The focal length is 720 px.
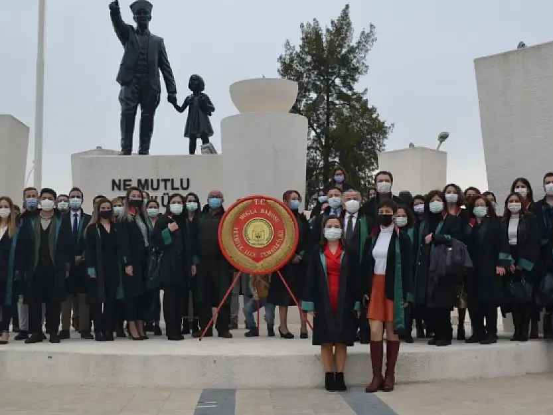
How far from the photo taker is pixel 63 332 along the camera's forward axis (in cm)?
821

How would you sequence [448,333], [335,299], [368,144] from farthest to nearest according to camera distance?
[368,144] > [448,333] > [335,299]

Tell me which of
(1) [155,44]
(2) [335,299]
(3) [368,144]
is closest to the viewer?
(2) [335,299]

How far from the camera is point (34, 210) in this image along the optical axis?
306 inches

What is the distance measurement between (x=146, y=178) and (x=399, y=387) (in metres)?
6.70

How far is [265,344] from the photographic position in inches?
295

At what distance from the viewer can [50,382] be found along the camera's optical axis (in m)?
6.80

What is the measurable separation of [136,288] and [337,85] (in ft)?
87.6

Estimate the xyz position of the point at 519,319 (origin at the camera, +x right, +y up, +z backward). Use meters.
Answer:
(2.62, -1.20, -7.77)

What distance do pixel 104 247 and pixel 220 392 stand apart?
2.31m

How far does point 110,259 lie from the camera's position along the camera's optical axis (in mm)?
7788

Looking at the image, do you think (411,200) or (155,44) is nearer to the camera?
(411,200)

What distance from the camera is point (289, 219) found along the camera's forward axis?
7716 mm

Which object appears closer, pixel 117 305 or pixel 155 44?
pixel 117 305

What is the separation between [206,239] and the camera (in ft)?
26.6

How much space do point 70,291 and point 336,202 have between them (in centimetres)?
314

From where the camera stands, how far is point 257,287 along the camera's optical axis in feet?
28.1

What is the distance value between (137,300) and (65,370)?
1561 millimetres

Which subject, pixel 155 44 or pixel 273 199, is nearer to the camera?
pixel 273 199

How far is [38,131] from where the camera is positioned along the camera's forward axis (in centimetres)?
1615

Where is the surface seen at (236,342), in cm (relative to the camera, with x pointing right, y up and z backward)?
(-42, -143, -761)

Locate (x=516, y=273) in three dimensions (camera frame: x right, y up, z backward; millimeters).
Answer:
(2537, -694, -7607)

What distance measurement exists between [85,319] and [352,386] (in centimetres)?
358
